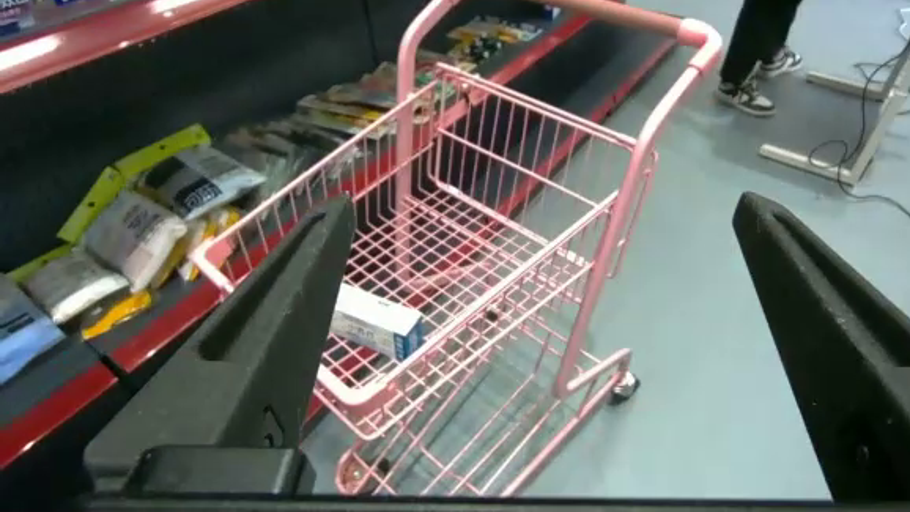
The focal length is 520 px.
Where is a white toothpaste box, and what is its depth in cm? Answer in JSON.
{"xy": [375, 322], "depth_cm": 60.2}
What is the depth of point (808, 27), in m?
2.533
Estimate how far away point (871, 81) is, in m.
2.152
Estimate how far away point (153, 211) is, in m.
0.862
